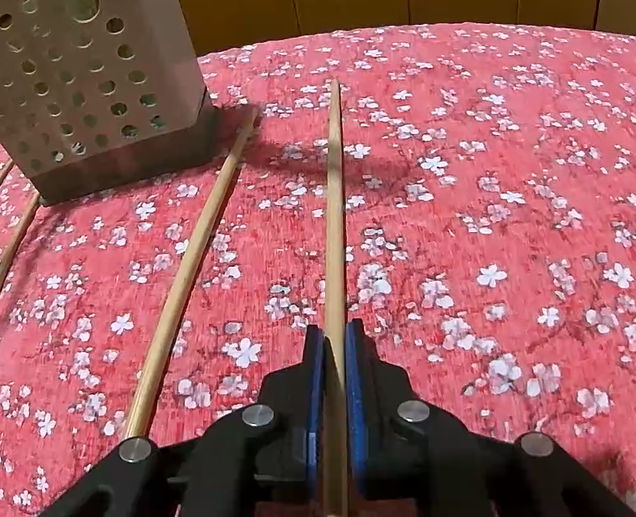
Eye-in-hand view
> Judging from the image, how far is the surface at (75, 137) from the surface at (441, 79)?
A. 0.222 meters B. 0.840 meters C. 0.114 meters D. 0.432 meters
A
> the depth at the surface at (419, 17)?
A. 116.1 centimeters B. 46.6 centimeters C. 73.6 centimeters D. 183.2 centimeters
A
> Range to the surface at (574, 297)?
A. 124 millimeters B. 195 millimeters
A
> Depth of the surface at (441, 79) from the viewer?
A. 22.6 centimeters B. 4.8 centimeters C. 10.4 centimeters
A
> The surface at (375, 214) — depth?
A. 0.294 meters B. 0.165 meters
B
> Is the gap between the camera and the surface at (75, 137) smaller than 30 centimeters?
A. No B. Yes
B
